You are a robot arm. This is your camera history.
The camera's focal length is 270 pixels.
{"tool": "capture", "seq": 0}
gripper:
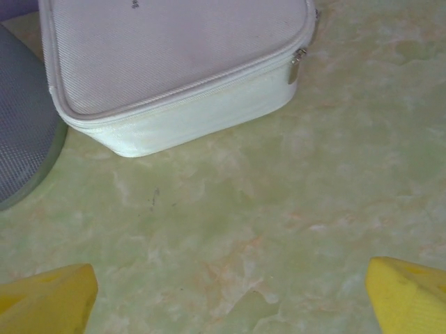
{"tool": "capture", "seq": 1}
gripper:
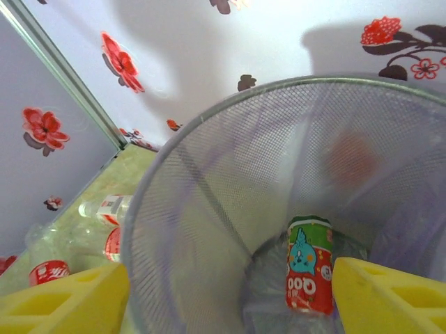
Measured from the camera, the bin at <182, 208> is 10.3 inches away.
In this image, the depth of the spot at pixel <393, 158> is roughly 9.5 inches.
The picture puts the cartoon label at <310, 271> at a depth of 13.4 inches.
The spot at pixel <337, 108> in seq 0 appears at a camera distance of 11.1 inches.
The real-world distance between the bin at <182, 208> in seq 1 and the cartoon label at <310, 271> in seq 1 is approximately 7.5 inches.
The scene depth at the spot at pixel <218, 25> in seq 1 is 12.8 inches.
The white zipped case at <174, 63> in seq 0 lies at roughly 8.4 inches from the camera.
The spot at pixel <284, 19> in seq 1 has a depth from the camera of 10.9 inches.
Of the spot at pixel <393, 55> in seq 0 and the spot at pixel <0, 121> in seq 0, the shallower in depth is the spot at pixel <0, 121> in seq 0.
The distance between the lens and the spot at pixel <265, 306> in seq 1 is 14.7 inches.
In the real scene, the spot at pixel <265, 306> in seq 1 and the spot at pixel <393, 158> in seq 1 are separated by 10.2 inches, point to point.
